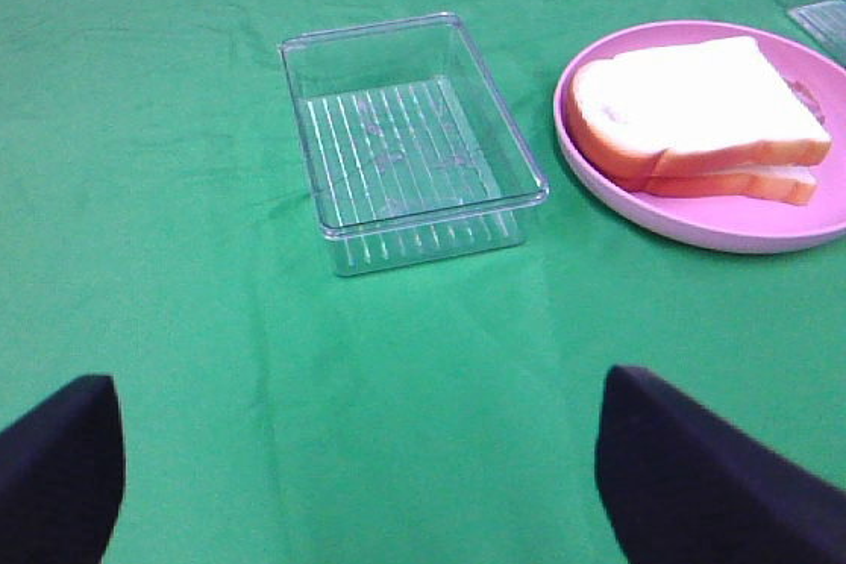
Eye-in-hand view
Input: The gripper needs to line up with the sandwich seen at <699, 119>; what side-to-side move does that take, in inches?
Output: right by 8.3
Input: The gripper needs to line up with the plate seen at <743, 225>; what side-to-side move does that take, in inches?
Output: right by 9.5
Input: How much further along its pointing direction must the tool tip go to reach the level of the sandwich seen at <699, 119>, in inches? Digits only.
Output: 13.4
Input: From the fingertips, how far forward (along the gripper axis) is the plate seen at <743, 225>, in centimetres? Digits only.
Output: 32.8
